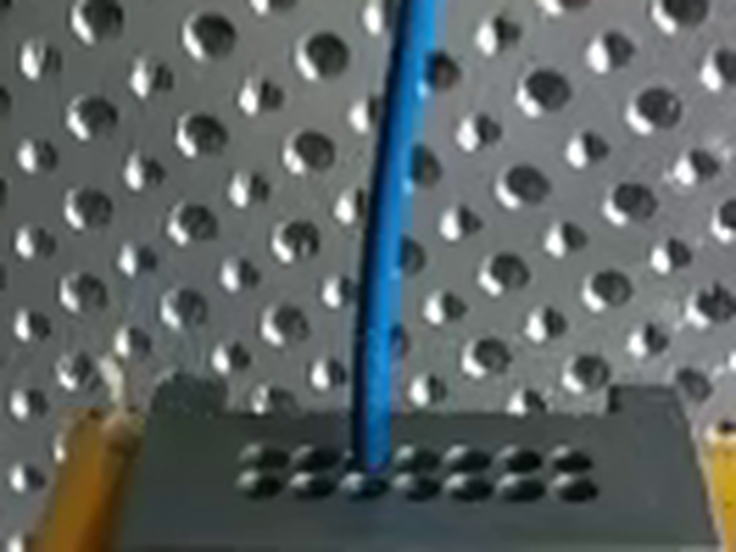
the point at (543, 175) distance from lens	31.2 cm
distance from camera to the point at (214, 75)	30.1 cm
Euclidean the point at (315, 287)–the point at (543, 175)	5.0 cm
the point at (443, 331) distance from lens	32.8 cm
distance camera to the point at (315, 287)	32.5 cm
